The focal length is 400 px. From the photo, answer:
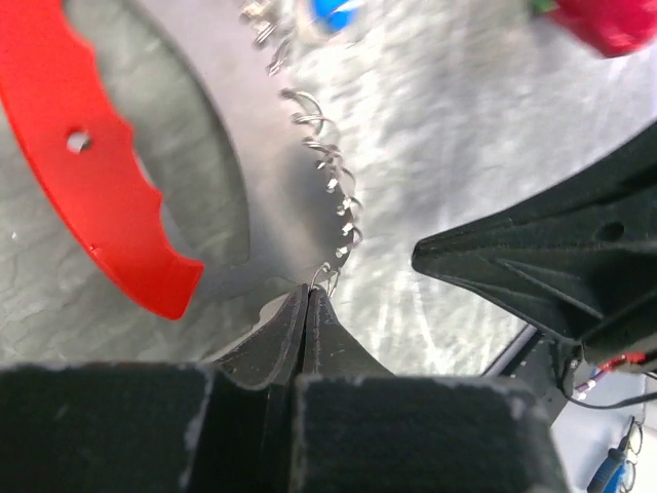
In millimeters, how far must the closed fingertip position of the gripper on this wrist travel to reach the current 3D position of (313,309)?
31

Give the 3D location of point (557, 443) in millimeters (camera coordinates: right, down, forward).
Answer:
(282, 237, 485)

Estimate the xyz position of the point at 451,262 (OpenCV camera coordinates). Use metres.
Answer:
(0.054, 0.006, 0.176)

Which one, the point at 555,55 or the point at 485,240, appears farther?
the point at 555,55

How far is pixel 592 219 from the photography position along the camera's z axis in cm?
13.9

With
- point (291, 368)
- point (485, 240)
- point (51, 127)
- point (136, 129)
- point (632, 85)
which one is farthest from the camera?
point (632, 85)

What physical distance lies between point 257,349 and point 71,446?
0.192 ft

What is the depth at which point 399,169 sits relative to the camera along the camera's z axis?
0.761 feet

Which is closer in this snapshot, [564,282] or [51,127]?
[51,127]

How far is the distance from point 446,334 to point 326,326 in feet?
0.685

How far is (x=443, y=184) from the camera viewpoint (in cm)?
26.1

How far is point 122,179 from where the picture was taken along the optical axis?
0.130m

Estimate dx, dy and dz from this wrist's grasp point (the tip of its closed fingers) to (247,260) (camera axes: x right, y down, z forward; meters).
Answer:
(-0.028, -0.013, 0.021)

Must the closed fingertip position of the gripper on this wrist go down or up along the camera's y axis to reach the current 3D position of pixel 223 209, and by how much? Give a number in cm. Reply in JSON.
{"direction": "up", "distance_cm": 3.4}

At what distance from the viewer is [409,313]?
0.845 feet

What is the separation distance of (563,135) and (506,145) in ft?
0.348

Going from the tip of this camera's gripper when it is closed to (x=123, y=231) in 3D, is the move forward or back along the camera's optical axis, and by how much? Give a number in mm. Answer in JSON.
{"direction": "back", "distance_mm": 20}

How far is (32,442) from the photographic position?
30mm

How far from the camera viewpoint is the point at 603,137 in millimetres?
433

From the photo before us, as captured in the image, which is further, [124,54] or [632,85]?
[632,85]

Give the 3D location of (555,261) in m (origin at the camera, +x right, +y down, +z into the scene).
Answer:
(0.088, 0.005, 0.154)

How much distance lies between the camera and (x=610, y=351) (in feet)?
0.510

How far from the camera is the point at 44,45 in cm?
11.7

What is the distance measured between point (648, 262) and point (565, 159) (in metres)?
0.280

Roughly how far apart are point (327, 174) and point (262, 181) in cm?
2.8

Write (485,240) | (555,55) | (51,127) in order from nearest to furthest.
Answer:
(51,127) < (485,240) < (555,55)
